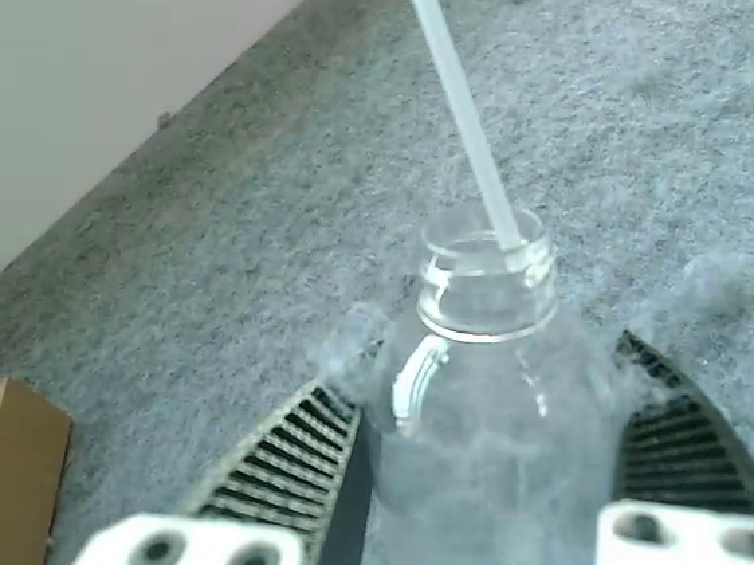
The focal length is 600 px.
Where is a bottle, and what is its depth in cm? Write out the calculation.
Pixel: (493, 412)
Endpoints: (374, 393), (612, 393)
Apparent size = 612 − 374 = 238 px
Real size ≈ 4.0 cm
Depth = focal length × real size ÷ apparent size = 600 × 4.0 ÷ 238 = 10.1 cm
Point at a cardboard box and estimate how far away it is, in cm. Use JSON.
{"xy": [34, 428], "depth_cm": 26.7}
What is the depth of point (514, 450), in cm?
9.9
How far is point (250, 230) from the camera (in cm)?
34.1
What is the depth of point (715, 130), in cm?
26.4
